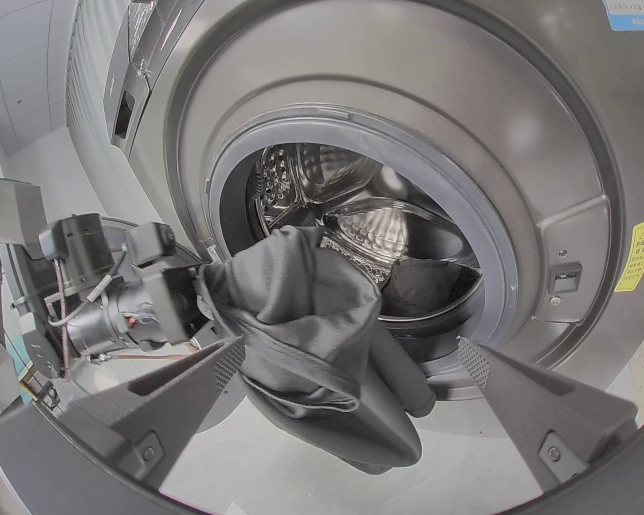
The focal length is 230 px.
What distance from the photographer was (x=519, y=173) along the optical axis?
0.283 feet

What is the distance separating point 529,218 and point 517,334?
11.3cm

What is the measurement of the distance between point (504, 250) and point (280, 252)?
141 mm

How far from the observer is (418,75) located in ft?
0.268

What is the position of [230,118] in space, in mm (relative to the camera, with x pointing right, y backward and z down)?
(-75, -157, -107)

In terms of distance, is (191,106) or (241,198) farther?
(241,198)

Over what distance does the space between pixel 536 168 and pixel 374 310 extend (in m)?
0.130

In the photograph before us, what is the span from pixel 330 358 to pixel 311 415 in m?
0.069

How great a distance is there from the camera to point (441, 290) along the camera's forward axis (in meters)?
0.345

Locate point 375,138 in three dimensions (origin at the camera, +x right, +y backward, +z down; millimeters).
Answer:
(27, -109, -63)

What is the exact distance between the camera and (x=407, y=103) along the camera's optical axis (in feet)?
0.311

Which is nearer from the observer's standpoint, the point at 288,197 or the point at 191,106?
the point at 191,106

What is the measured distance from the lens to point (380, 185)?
17.08 inches

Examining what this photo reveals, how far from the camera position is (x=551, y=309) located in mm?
119

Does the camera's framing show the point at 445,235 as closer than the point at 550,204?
No

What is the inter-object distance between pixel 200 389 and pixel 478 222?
5.90 inches

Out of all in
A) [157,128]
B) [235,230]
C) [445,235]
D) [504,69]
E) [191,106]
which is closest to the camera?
[504,69]

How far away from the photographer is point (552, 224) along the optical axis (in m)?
0.090

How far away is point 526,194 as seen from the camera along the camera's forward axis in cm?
9.0

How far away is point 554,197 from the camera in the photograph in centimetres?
8.1

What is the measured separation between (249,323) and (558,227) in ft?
0.613

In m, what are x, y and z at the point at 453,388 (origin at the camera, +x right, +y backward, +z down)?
(0.164, -0.253, 0.176)

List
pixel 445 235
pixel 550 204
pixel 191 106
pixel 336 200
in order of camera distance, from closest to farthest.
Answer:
pixel 550 204 → pixel 191 106 → pixel 445 235 → pixel 336 200
